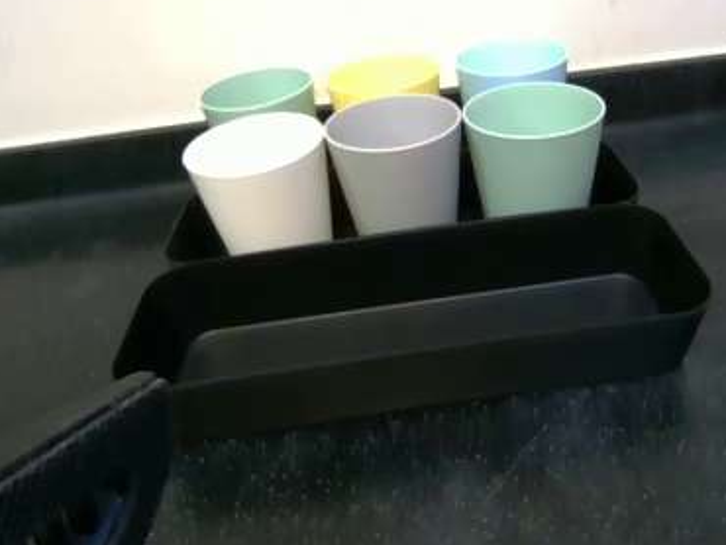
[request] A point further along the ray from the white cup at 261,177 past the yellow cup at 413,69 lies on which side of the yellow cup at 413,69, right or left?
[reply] right
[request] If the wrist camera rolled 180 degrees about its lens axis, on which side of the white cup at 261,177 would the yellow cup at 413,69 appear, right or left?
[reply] left
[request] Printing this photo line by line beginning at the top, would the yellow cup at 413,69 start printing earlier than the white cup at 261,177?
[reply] yes
